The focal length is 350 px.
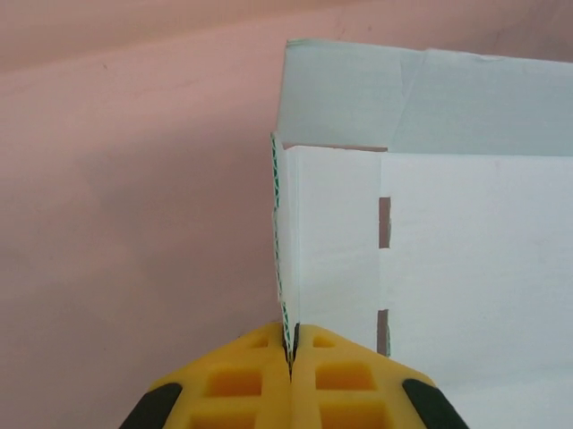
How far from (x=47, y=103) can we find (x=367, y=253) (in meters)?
0.28

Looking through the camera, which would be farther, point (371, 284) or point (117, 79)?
point (117, 79)

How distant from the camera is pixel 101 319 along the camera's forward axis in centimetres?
18.8

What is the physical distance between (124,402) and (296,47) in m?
0.17

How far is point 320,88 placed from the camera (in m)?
0.12

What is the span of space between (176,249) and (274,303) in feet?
0.22

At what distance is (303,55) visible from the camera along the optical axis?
10.6cm

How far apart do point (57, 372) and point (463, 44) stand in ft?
1.48

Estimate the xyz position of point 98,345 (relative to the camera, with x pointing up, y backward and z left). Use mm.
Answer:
(-68, -181, 98)

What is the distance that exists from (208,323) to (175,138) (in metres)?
0.14

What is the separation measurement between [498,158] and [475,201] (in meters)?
0.03

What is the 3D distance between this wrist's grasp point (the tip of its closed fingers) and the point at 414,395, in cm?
4.0

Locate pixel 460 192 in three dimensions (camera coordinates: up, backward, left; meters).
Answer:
(0.010, -0.164, -0.081)

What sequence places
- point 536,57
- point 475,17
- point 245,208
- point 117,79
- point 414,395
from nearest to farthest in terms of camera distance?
1. point 414,395
2. point 245,208
3. point 117,79
4. point 536,57
5. point 475,17

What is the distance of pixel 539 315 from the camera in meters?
0.17

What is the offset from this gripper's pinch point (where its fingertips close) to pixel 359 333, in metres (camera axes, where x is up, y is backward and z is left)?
(-0.015, -0.051, -0.028)

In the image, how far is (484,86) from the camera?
13.1 centimetres

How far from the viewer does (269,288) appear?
20.6 centimetres

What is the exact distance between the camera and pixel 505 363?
168 millimetres

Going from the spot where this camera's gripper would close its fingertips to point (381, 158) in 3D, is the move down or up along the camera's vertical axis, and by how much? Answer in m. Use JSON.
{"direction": "up", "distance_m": 0.058}

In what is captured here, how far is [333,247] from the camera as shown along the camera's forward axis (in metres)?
0.14

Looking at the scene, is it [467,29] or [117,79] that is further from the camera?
[467,29]

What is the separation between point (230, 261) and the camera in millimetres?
213

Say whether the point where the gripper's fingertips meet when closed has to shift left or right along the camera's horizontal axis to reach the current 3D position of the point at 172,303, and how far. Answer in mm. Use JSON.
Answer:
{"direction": "left", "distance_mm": 66}

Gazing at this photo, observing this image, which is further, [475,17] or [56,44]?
[475,17]

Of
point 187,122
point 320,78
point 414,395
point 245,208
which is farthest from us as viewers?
point 187,122

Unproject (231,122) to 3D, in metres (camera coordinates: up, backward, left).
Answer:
(0.073, -0.281, 0.044)
